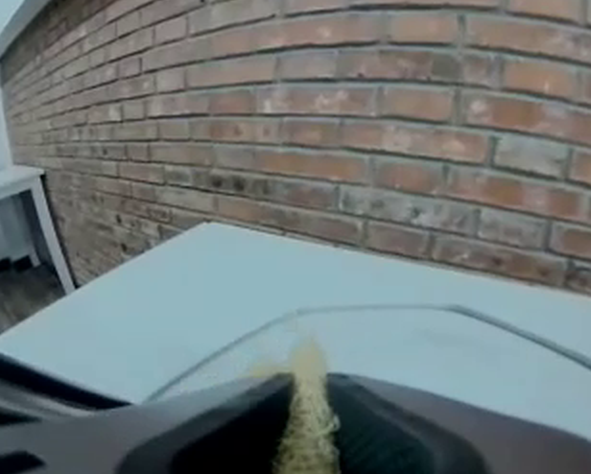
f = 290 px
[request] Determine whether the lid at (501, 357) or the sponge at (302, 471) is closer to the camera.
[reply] The sponge.
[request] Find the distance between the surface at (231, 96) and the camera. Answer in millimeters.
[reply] About 550 millimeters.
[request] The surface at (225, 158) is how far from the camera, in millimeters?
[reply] About 613 millimeters.
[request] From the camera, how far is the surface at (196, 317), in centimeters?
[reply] About 30.0 centimeters.
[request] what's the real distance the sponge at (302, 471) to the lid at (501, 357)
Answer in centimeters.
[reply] About 24.2 centimeters.
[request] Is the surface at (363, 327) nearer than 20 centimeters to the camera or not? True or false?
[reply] False.
